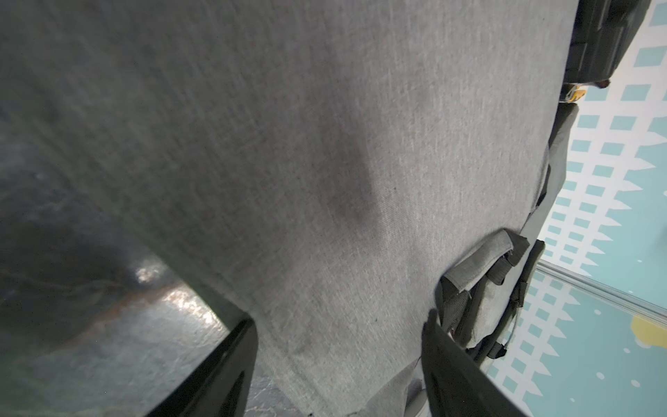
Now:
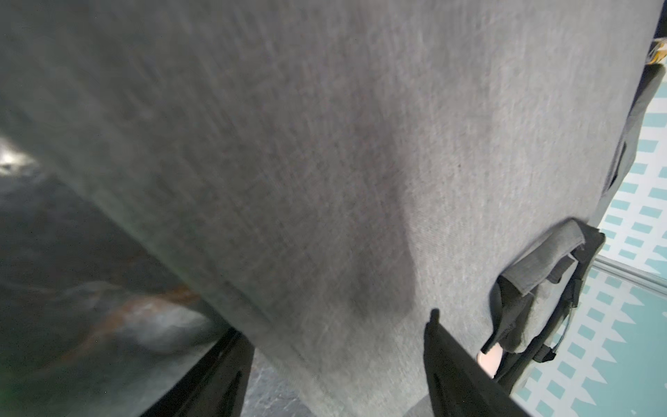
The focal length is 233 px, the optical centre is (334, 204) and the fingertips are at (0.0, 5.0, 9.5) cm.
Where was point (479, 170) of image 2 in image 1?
[412, 191]
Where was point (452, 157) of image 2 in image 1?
[388, 182]
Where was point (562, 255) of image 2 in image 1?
[493, 258]
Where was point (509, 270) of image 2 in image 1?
[449, 271]
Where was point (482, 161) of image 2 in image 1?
[414, 184]
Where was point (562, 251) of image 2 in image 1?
[493, 255]
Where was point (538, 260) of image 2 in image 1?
[473, 263]
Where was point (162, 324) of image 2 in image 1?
[151, 316]
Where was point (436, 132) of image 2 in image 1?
[374, 165]
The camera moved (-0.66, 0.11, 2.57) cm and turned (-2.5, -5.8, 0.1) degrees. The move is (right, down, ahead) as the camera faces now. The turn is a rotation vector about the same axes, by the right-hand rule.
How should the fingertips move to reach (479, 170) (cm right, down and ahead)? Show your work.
In image 1: (412, 191)
Lens distortion: small
Corrected for the turn = (412, 191) rotated by (2.5, 5.8, -0.1) degrees = (440, 180)
Parallax in x = 440 − 479 = -39 px
Pixels from centre = 440 − 334 = 106 px
Depth = (focal length × move right − pixels from centre × move ahead) / parallax = (233 × (-0.66) − 106 × 2.57) / (-39) = (-153.78 − 272.42) / (-39) = -426.2 / (-39) = 10.9 cm
Right of the camera = (x − centre x) × depth / focal length = (479 − 334) × 10.9 / 233 = 6.8 cm
Down from the camera = (y − centre y) × depth / focal length = (170 − 204) × 10.9 / 233 = -1.6 cm
From the fingertips = (right, down, depth) − fingertips = (6.8, -1.6, 10.9) − (0.0, 5.0, 9.5) = (6.8, -6.6, 1.4) cm
Would the fingertips close on that exact spot? no
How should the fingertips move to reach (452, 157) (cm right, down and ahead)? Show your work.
In image 1: (388, 182)
Lens distortion: small
Corrected for the turn = (388, 182) rotated by (2.5, 5.8, -0.1) degrees = (414, 171)
Parallax in x = 414 − 452 = -38 px
Pixels from centre = 414 − 334 = 80 px
Depth = (focal length × move right − pixels from centre × move ahead) / parallax = (233 × (-0.66) − 80 × 2.57) / (-38) = (-153.78 − 205.6) / (-38) = -359.38 / (-38) = 9.5 cm
Right of the camera = (x − centre x) × depth / focal length = (452 − 334) × 9.5 / 233 = 4.8 cm
Down from the camera = (y − centre y) × depth / focal length = (157 − 204) × 9.5 / 233 = -1.9 cm
From the fingertips = (right, down, depth) − fingertips = (4.8, -1.9, 9.5) − (0.0, 5.0, 9.5) = (4.8, -6.9, 0.0) cm
Would the fingertips close on that exact spot? no
